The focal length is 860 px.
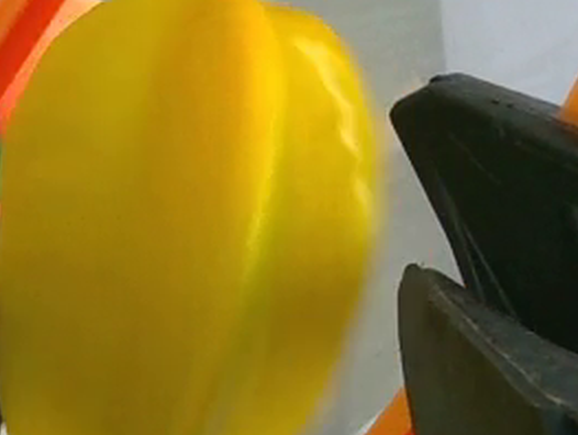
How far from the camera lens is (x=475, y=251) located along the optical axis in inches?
6.41

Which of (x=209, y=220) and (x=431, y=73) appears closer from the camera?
(x=209, y=220)

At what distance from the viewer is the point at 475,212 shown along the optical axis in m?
0.160

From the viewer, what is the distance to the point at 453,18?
2.116 ft

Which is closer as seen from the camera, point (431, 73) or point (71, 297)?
point (71, 297)

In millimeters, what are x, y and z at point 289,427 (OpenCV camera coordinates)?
(0, 33, 138)

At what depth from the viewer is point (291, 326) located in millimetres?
127

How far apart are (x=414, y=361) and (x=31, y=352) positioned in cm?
6.0

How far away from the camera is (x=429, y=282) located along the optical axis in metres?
0.135

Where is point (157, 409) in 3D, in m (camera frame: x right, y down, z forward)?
(-0.018, 0.027, 0.119)

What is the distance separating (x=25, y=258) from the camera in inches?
4.80

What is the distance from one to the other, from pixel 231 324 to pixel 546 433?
0.146ft

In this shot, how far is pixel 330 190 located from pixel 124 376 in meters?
0.039

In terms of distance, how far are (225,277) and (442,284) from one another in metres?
0.037

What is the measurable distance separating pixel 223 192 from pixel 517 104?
0.069 meters

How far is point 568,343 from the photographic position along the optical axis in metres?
0.157

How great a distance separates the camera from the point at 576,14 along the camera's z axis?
63.0 cm

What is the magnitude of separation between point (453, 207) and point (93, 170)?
0.073 meters

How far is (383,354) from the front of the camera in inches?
23.13

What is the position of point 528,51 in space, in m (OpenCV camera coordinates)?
(0.179, -0.125, 0.657)
